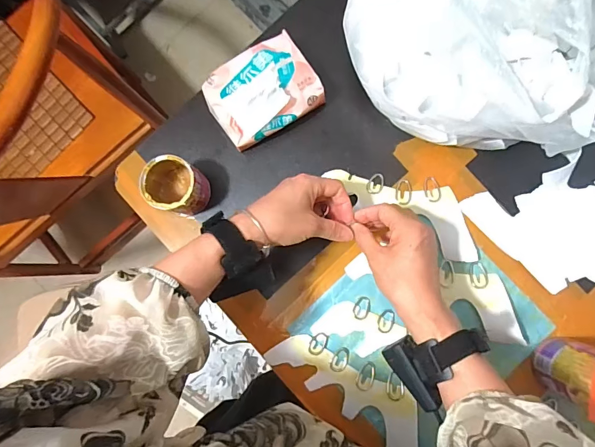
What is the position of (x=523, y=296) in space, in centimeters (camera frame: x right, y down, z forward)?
(27.4, 8.8, 48.1)

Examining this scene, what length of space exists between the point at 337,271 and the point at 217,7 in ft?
3.776

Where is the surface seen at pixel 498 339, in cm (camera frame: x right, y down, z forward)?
(23.7, 13.6, 46.7)

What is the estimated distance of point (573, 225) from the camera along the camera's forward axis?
480 mm

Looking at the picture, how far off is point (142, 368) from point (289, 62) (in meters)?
0.364

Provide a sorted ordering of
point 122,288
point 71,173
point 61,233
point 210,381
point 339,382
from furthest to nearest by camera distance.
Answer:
point 61,233 > point 210,381 > point 71,173 > point 339,382 > point 122,288

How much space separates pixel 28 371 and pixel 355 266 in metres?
0.347

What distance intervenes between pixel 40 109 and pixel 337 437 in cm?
87.1

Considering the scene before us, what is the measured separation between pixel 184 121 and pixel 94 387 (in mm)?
372

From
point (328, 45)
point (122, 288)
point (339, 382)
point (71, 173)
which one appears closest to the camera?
point (122, 288)

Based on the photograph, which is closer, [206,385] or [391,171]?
[391,171]

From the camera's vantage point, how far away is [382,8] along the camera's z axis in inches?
17.01

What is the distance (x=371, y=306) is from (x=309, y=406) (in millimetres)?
145

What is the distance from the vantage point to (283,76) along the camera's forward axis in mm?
469

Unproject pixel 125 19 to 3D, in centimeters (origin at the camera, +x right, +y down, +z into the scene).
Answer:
(-54.8, -64.7, 124.1)

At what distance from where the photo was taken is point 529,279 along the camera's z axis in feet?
1.582

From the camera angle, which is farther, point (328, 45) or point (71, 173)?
point (71, 173)

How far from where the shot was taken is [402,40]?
42.4cm

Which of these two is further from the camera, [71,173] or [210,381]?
[210,381]

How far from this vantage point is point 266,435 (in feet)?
0.958

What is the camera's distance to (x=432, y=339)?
0.356m

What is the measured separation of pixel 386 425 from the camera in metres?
0.478

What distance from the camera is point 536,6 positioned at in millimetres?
374
